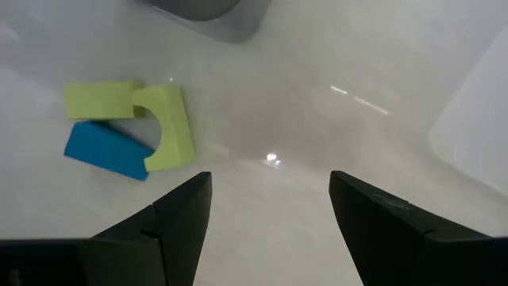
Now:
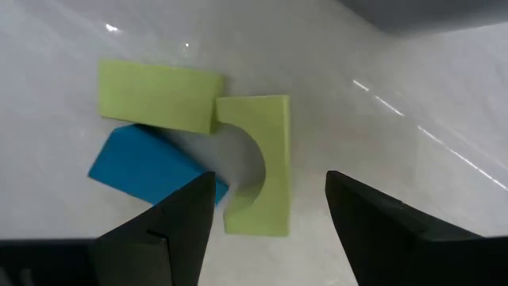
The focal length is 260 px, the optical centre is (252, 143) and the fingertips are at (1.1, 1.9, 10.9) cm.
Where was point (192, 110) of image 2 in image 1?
[120, 104]
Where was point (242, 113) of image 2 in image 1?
[142, 97]
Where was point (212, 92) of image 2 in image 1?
[130, 91]
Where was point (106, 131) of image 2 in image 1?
[71, 124]
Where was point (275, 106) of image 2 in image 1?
[159, 91]
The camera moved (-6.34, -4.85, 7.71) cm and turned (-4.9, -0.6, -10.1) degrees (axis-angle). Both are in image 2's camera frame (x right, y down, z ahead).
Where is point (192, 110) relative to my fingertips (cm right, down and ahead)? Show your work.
Match in image 1: (120, 104)
Lens distortion: small
With the camera's turn undone = (120, 104) rotated by (4.9, 0.6, 10.1) degrees = (132, 58)
Parallax in x = 132 - 192 = -60 px
Pixels from centre = 132 - 252 = -120 px
Depth = (focal length · move right - pixels from centre · move ahead) / parallax = (260 · (-6.34) - (-120) · 7.71) / (-60) = (-1648.4 - (-925.2)) / (-60) = -723.2 / (-60) = 12.1 cm
Right of the camera = (x - centre x) · depth / focal length = (192 - 252) · 12.1 / 260 = -2.8 cm
Down from the camera = (y - centre y) · depth / focal length = (110 - 143) · 12.1 / 260 = -1.5 cm
From the fingertips = (right, down, depth) - fingertips = (-2.8, -1.5, 12.1) - (1.1, 1.9, 10.9) = (-3.9, -3.4, 1.2) cm
Is that point where the fingertips would close? no
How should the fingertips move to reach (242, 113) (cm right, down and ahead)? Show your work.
Match in image 1: (142, 97)
Lens distortion: small
With the camera's turn undone = (142, 97) rotated by (4.9, 0.6, 10.1) degrees = (155, 55)
Parallax in x = 155 - 242 = -87 px
Pixels from centre = 155 - 252 = -97 px
Depth = (focal length · move right - pixels from centre · move ahead) / parallax = (260 · (-6.34) - (-97) · 7.71) / (-87) = (-1648.4 - (-747.87)) / (-87) = -900.53 / (-87) = 10.4 cm
Right of the camera = (x - centre x) · depth / focal length = (242 - 252) · 10.4 / 260 = -0.4 cm
Down from the camera = (y - centre y) · depth / focal length = (113 - 143) · 10.4 / 260 = -1.2 cm
From the fingertips = (right, down, depth) - fingertips = (-0.4, -1.2, 10.4) - (1.1, 1.9, 10.9) = (-1.5, -3.1, -0.5) cm
Is that point where the fingertips would close? no
